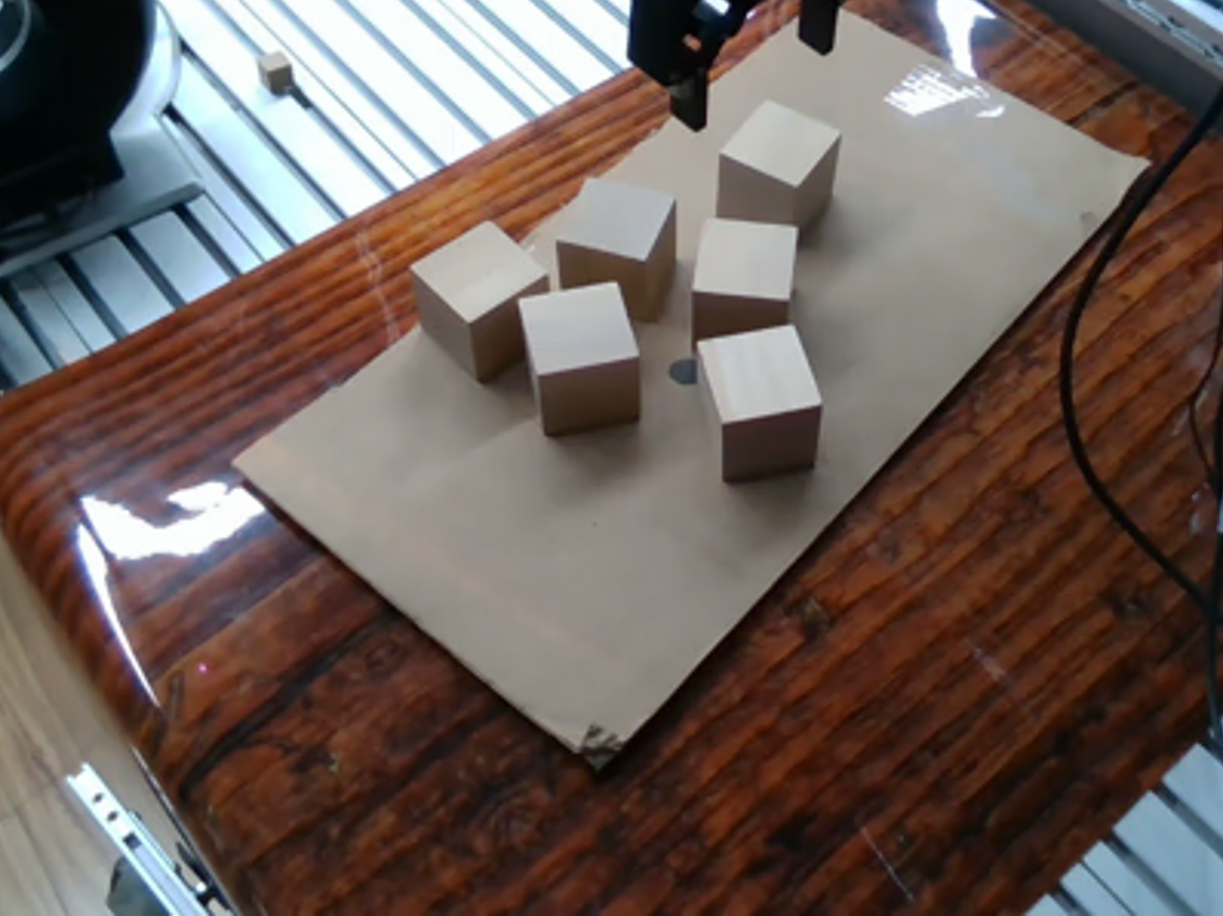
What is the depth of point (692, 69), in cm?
68.3
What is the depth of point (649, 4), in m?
0.654
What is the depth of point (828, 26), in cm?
74.4
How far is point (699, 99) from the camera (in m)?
0.704
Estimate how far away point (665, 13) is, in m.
0.646
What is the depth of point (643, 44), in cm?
67.6
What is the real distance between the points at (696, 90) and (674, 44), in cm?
4.4
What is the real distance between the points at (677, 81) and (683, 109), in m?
0.017
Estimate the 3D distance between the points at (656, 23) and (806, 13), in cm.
12.7
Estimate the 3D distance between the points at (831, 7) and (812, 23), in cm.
2.1
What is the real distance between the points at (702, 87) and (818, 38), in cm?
9.1
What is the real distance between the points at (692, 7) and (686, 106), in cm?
5.1
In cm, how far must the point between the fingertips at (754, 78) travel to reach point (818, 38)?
4.3
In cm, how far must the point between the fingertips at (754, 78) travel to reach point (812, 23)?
4.4
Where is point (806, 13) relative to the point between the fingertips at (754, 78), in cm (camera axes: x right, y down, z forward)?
2.8, -3.6, 0.8
